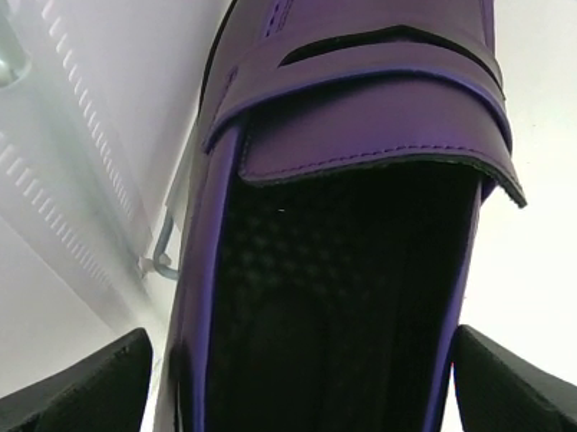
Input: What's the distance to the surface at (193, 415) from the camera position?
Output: About 4.3 in.
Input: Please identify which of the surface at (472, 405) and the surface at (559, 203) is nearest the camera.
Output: The surface at (472, 405), I think.
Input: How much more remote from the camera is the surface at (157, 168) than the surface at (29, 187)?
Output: by 3.2 in
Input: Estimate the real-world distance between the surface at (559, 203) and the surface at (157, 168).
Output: roughly 7.8 in
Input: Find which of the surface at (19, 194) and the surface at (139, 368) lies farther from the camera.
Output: That's the surface at (139, 368).
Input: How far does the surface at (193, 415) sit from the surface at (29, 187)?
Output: approx 2.1 in
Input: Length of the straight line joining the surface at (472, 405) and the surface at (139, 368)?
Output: Approximately 3.2 in.
